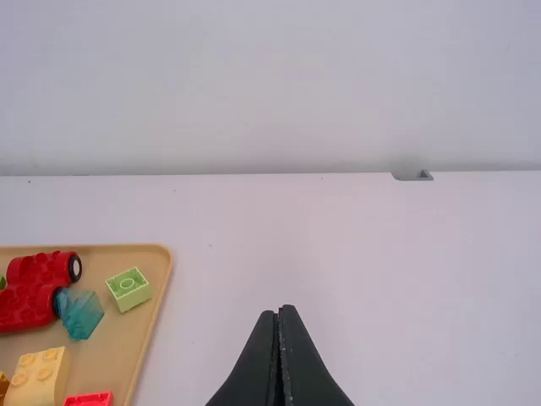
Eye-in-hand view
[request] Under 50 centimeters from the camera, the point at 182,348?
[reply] Yes
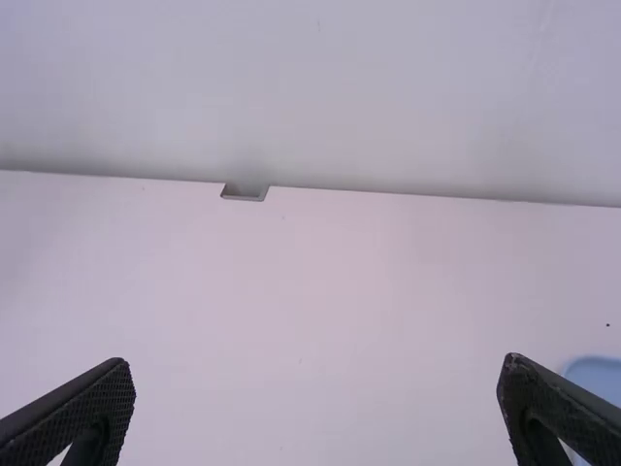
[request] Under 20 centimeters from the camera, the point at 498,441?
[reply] No
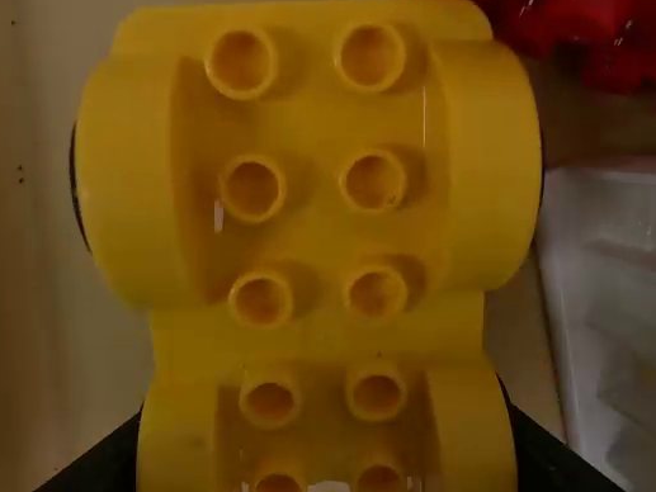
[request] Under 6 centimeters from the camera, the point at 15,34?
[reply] No
